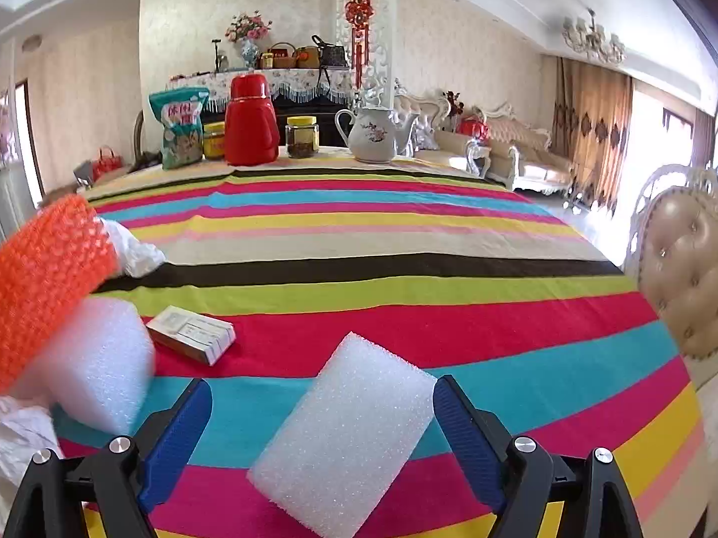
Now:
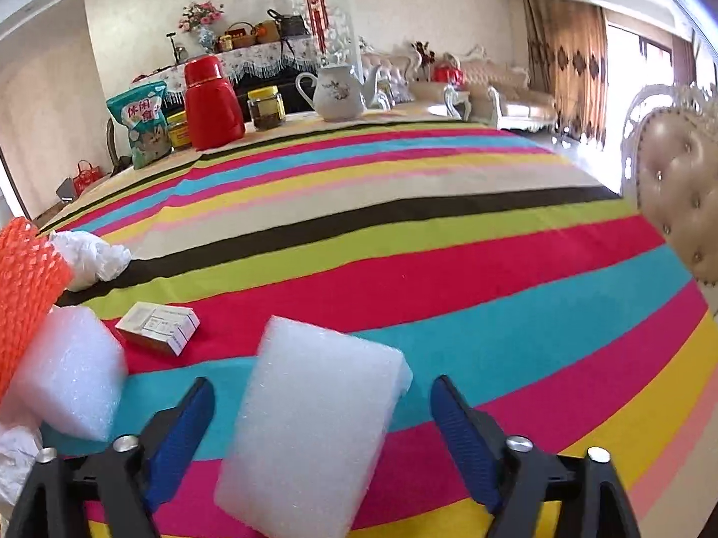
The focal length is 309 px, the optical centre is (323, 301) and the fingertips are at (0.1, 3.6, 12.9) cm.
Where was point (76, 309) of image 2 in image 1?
[117, 301]
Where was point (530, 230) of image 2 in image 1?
[538, 298]
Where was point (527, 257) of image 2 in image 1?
[533, 322]
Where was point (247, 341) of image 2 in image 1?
[281, 363]
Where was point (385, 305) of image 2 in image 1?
[408, 350]
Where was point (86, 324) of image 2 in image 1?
[127, 318]
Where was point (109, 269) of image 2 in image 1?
[139, 266]
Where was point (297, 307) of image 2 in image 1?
[328, 340]
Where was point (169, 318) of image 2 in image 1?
[207, 329]
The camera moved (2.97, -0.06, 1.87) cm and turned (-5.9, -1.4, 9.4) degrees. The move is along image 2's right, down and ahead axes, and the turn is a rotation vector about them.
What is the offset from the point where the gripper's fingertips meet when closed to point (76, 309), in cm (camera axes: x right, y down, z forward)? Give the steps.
Same point in image 1: (117, 301)
Lens distortion: too large to triangulate
Depth ≈ 14.4 cm
Right of the camera ≈ -15.2 cm
Down from the camera ≈ 0.5 cm
Offset = (right, down, depth) − fingertips = (-15.2, 0.5, 14.4) − (0.1, 3.6, 12.9) = (-15.3, -3.1, 1.5) cm
Between the fingers? no
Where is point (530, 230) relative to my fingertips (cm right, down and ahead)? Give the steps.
Same point in image 1: (538, 298)
Lens distortion: too large to triangulate
Depth ≈ 23.2 cm
Right of the camera ≈ 19.1 cm
Down from the camera ≈ -6.5 cm
Offset = (right, down, depth) − fingertips = (19.1, -6.5, 23.2) − (0.1, 3.6, 12.9) = (19.0, -10.1, 10.3) cm
Between the fingers? no
